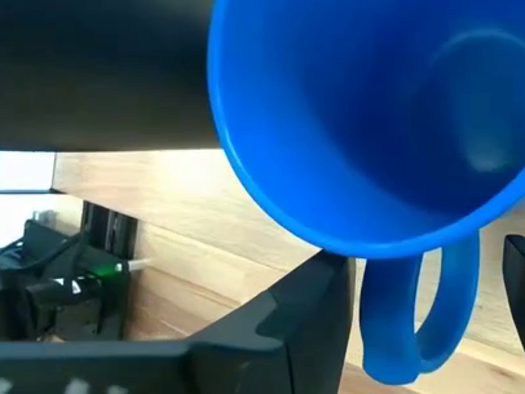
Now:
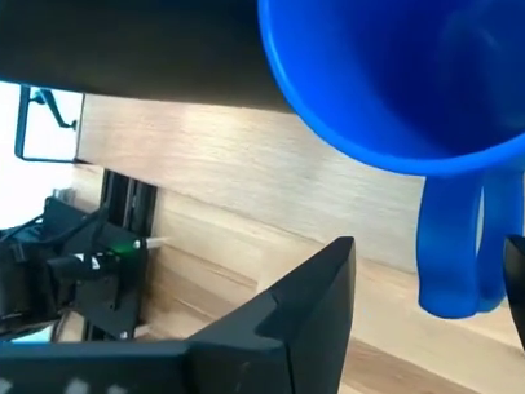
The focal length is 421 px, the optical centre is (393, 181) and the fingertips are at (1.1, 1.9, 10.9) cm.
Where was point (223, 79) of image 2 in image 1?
[184, 130]
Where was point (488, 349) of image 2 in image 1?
[471, 369]
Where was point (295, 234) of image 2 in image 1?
[267, 265]
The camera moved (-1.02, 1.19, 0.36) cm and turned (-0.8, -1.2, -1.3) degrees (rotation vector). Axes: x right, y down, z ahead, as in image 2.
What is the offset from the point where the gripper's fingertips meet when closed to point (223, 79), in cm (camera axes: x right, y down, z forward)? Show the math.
Match in image 1: (184, 130)
Lens distortion: small
With the camera's turn undone = (184, 130) rotated by (0.8, 1.2, 1.3) degrees = (196, 120)
Disparity in y = 120 - 79 = 41 px
Pixels from centre = 120 - 181 = -61 px
Depth = (focal length × move down - pixels from centre × move ahead) / disparity = (421 × 1.19 - (-61) × 0.36) / 41 = (500.99 - (-21.96)) / 41 = 522.95 / 41 = 12.8 cm
Right of the camera = (x - centre x) × depth / focal length = (223 - 393) × 12.8 / 421 = -5.2 cm
Down from the camera = (y - centre y) × depth / focal length = (79 - 181) × 12.8 / 421 = -3.1 cm
From the fingertips = (right, down, depth) - fingertips = (-5.2, -3.1, 12.8) - (1.1, 1.9, 10.9) = (-6.3, -5.0, 1.9) cm
Would closing now pinch that exact spot? no
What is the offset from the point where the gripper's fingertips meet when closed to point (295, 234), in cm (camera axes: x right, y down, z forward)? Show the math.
Match in image 1: (267, 265)
Lens distortion: small
With the camera's turn undone = (267, 265) rotated by (0.8, 1.2, 1.3) degrees = (275, 256)
Disparity in y = 256 - 234 = 22 px
Pixels from centre = 256 - 181 = 75 px
Depth = (focal length × move down - pixels from centre × move ahead) / disparity = (421 × 1.19 - 75 × 0.36) / 22 = (500.99 - 27) / 22 = 473.99 / 22 = 21.5 cm
Right of the camera = (x - centre x) × depth / focal length = (295 - 393) × 21.5 / 421 = -5.0 cm
Down from the camera = (y - centre y) × depth / focal length = (234 - 181) × 21.5 / 421 = 2.7 cm
From the fingertips = (right, down, depth) - fingertips = (-5.0, 2.7, 21.5) - (1.1, 1.9, 10.9) = (-6.1, 0.8, 10.6) cm
Would closing now pinch that exact spot? no
